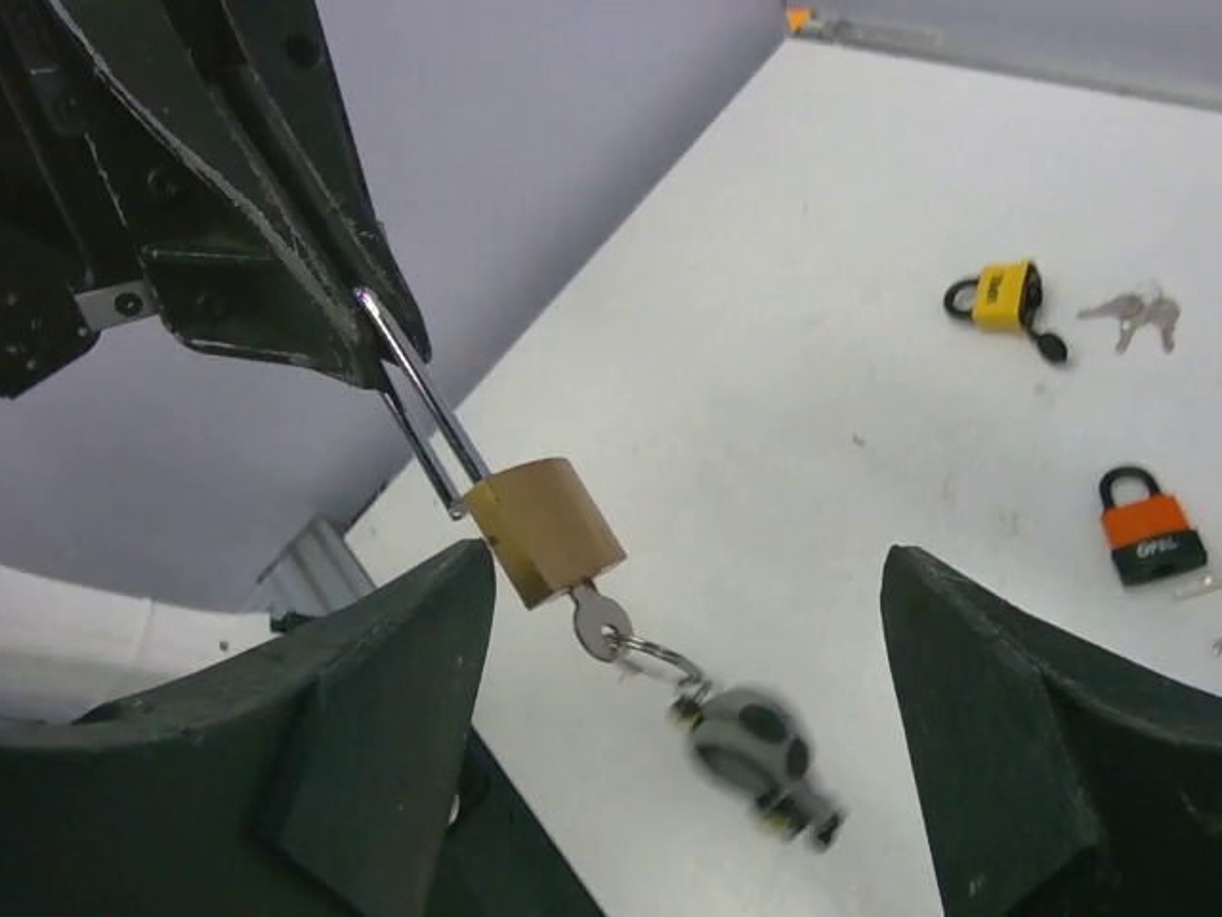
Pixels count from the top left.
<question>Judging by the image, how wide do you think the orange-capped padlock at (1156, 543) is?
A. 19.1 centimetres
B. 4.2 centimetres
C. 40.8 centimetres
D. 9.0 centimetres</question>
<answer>B.</answer>
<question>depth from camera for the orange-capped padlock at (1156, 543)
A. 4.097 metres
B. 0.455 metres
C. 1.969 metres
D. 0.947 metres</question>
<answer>B.</answer>
